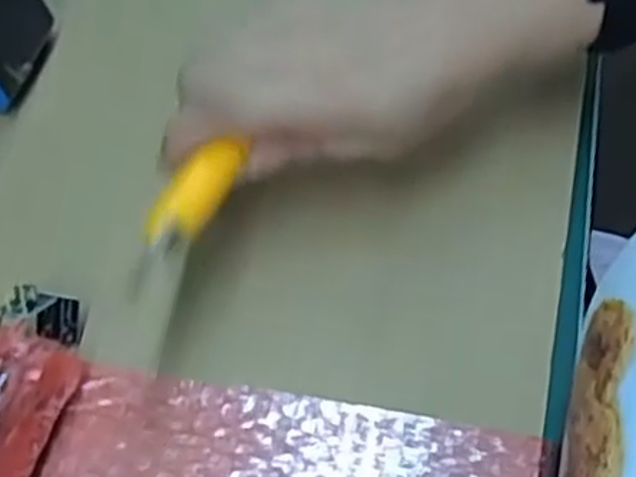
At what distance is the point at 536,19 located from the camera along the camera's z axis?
1.127 ft

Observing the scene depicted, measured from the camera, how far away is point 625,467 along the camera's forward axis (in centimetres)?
21.9

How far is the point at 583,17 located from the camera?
0.345 meters

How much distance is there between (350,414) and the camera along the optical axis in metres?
0.348

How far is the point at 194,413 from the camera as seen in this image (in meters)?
0.352

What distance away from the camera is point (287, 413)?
35.0 cm

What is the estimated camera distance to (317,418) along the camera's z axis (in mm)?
348

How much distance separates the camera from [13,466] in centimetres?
32.2

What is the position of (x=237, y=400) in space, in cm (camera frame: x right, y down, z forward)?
(-3.1, 6.4, 35.2)

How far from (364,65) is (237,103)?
49 millimetres

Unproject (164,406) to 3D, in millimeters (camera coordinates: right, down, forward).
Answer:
(-59, 66, 355)

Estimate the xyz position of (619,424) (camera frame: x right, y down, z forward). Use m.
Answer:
(0.079, 0.048, 0.226)

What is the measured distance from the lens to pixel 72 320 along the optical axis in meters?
0.362
